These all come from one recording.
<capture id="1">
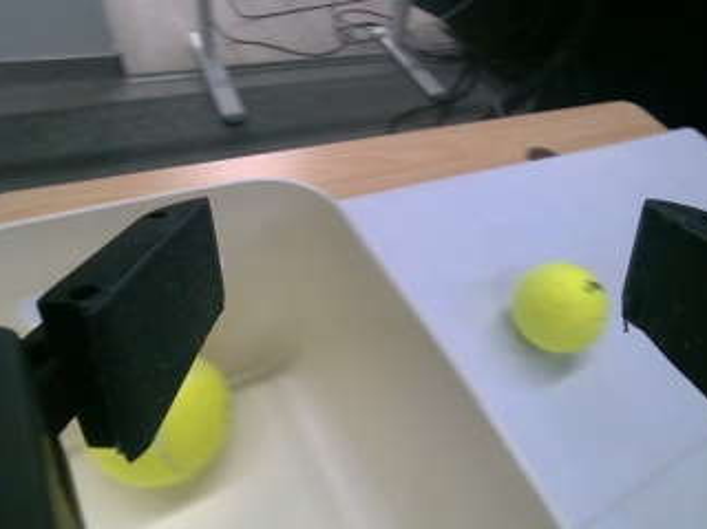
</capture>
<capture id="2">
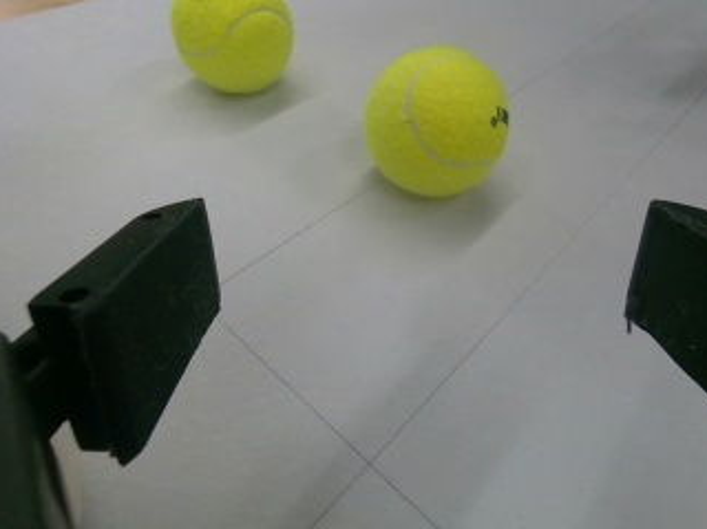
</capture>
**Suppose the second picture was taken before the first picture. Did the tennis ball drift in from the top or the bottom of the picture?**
The top.

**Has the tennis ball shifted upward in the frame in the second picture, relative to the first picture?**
Yes.

